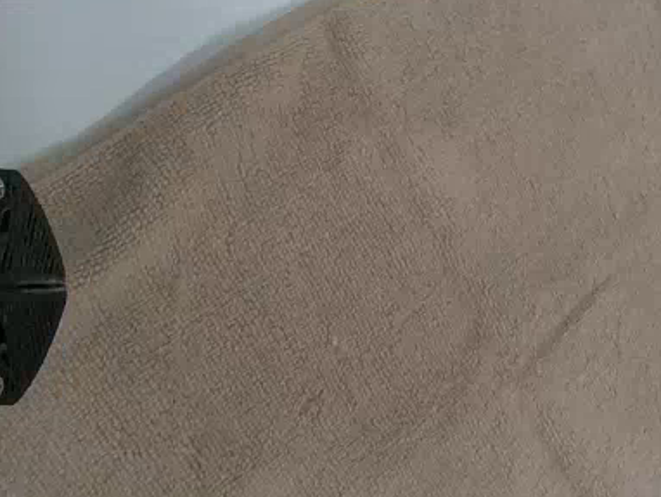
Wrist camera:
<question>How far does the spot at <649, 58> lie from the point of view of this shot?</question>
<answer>The camera sees the spot at <649, 58> at a depth of 34.7 centimetres.</answer>
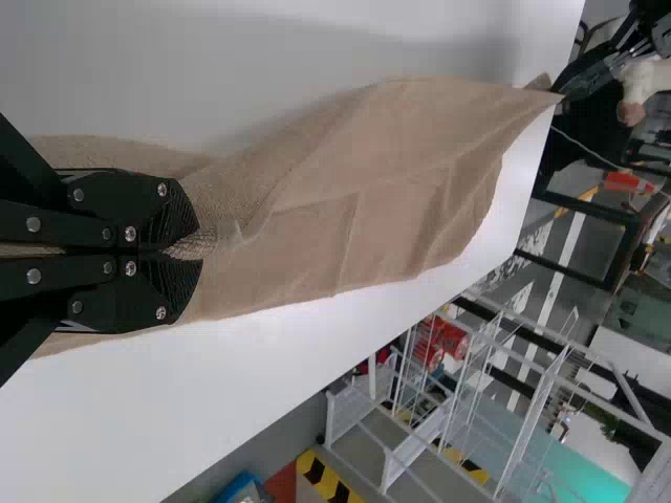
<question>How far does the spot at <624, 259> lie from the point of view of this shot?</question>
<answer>The camera sees the spot at <624, 259> at a depth of 175.2 centimetres.</answer>
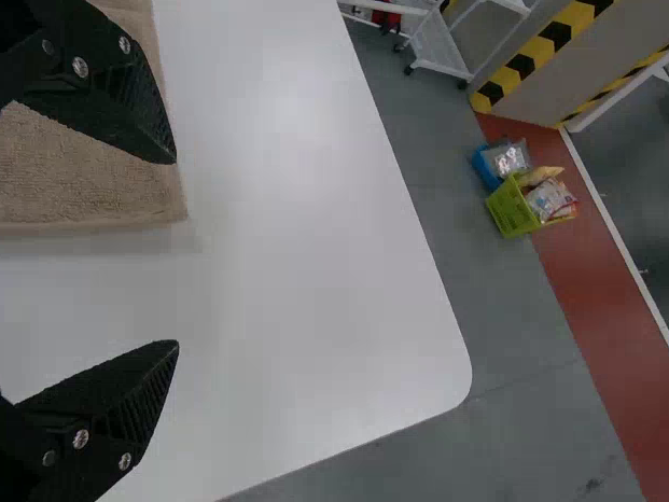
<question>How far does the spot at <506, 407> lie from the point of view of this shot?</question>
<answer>The camera sees the spot at <506, 407> at a depth of 148.0 centimetres.</answer>
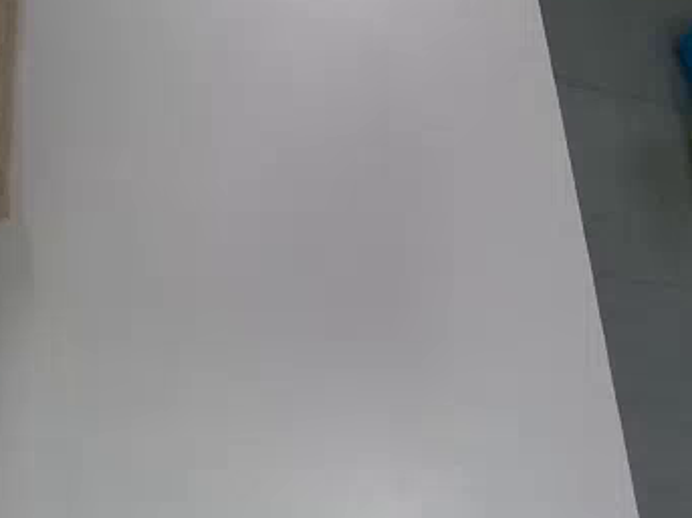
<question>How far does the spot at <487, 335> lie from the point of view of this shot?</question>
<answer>The camera sees the spot at <487, 335> at a depth of 28.0 centimetres.</answer>
